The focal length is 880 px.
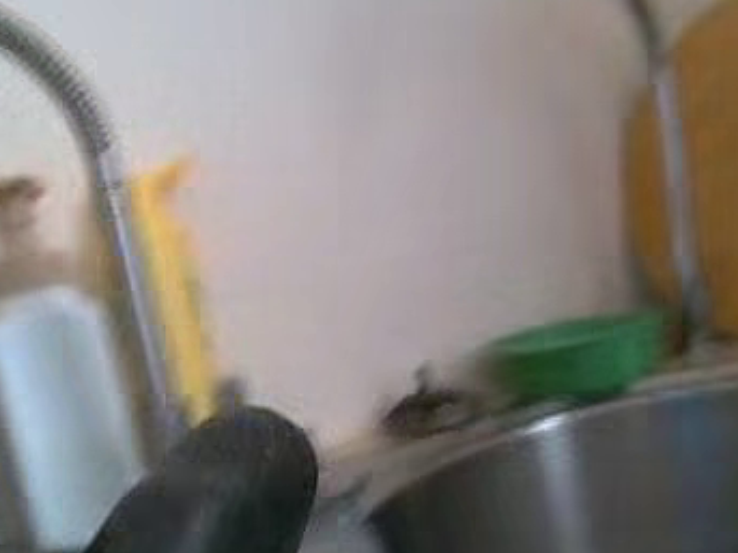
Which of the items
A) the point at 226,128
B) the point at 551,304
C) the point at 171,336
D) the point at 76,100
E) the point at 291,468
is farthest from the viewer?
the point at 551,304

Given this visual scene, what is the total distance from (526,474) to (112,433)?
25.3cm

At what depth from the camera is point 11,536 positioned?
1.522ft

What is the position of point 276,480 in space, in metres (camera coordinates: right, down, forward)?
(-0.010, 0.021, 0.092)

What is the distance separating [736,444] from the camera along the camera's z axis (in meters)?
0.56

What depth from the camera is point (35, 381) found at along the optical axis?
46.0 cm

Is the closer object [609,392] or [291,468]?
[291,468]

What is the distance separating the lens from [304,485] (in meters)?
0.10

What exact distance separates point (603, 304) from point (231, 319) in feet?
1.13

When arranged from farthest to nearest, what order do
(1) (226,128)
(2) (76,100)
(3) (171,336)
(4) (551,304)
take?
(4) (551,304) → (1) (226,128) → (3) (171,336) → (2) (76,100)

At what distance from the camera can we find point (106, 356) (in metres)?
0.47

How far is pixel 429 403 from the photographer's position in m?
0.59

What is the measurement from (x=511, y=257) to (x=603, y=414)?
0.18 meters

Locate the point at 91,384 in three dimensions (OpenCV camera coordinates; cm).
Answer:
(-14.2, 5.7, 46.9)

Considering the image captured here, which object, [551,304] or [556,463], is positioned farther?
[551,304]

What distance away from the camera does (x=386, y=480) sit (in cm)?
51.1

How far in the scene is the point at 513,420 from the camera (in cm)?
57.9

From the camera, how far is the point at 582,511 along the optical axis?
560mm

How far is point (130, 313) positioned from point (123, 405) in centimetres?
6.2

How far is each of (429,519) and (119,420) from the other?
17.9cm

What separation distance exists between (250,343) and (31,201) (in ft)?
0.52

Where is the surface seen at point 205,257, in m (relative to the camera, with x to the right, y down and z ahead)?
(-0.101, -0.011, 0.570)

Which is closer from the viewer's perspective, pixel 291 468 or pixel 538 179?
pixel 291 468
